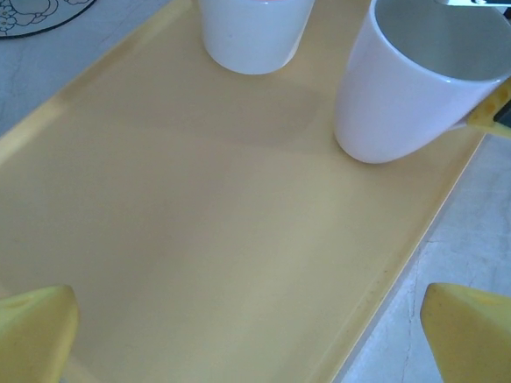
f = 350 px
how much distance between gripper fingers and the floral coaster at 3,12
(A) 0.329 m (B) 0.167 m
(A)
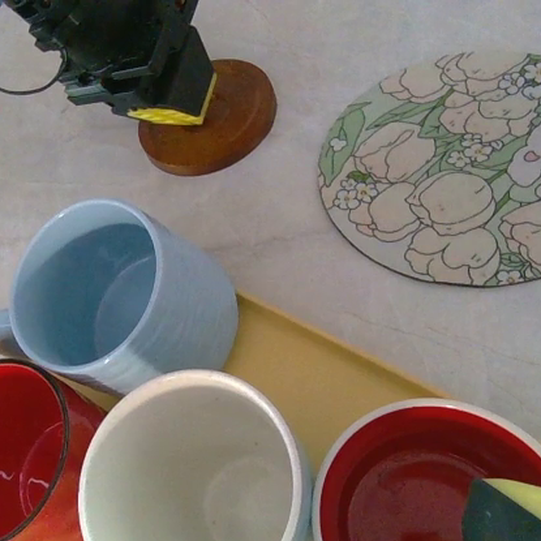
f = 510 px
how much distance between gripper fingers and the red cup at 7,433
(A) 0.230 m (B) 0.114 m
(A)
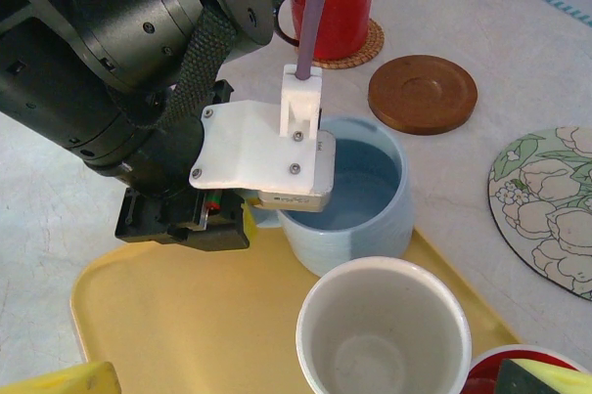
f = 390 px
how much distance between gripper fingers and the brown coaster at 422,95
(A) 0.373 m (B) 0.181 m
(A)
